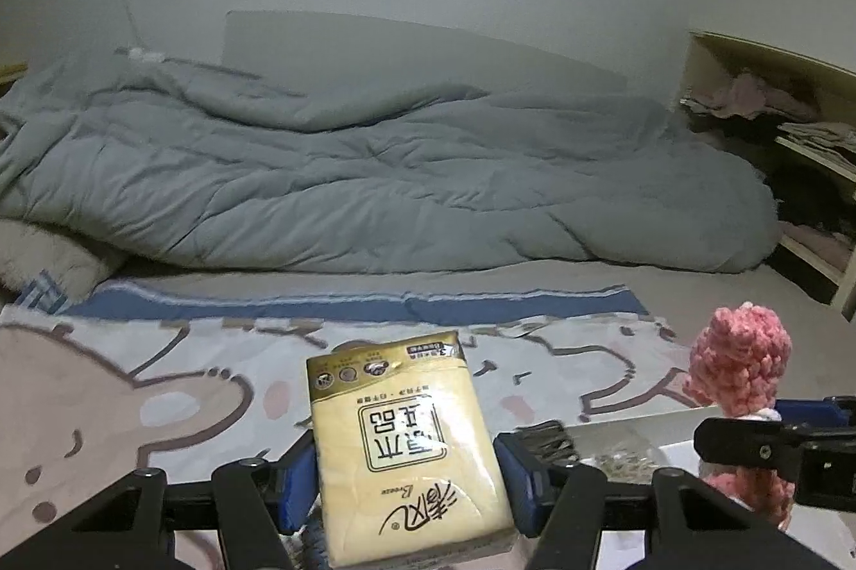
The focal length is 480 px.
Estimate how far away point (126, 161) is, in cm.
59.1
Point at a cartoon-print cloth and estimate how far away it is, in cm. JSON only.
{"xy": [63, 404], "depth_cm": 40.6}
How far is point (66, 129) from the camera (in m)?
0.526
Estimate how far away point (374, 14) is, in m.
1.008
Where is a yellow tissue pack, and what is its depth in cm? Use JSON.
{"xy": [409, 474], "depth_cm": 12.0}
